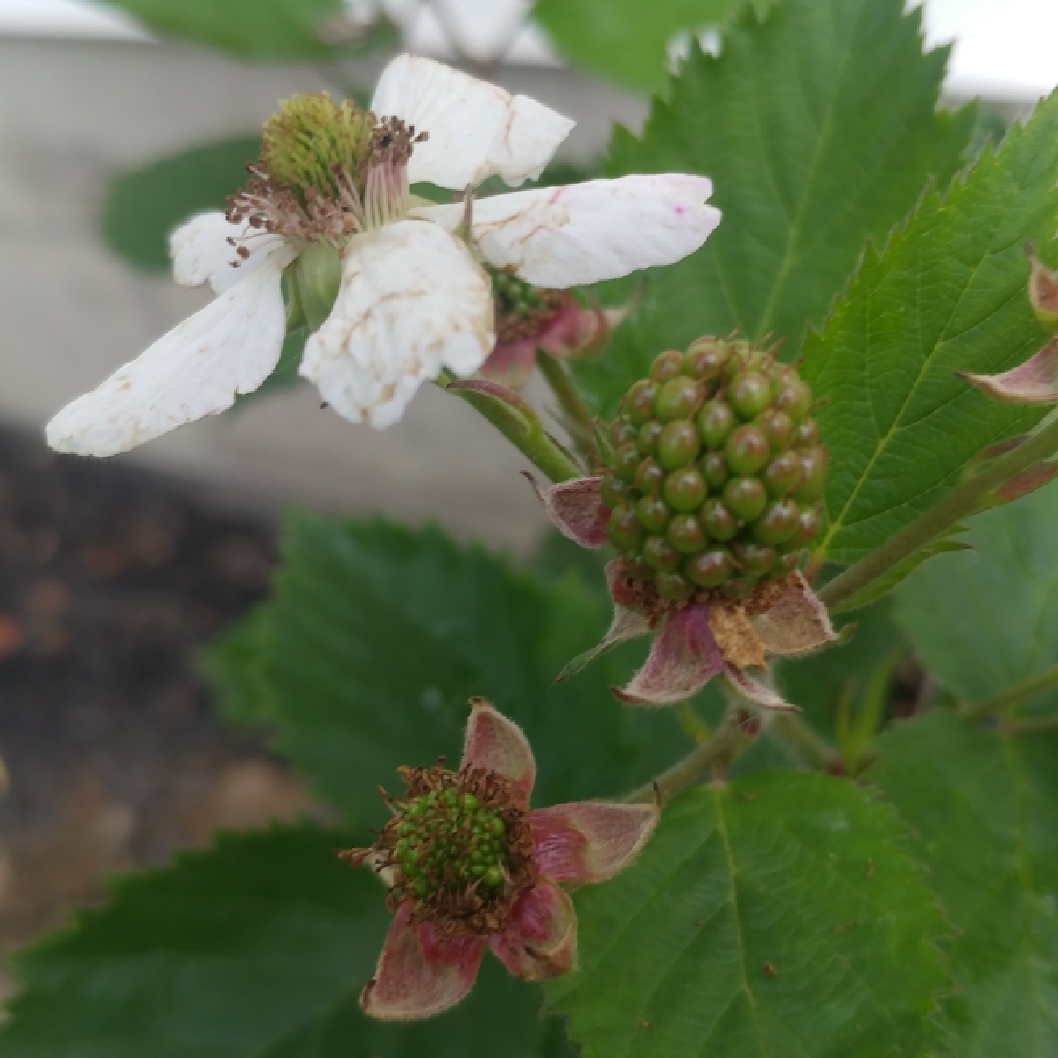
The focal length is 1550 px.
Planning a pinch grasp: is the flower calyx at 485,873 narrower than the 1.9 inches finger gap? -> Yes.
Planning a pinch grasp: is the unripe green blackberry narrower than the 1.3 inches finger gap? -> Yes.
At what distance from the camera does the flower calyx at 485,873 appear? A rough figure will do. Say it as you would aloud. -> Five inches.
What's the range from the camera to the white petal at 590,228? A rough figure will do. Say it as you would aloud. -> Four inches.
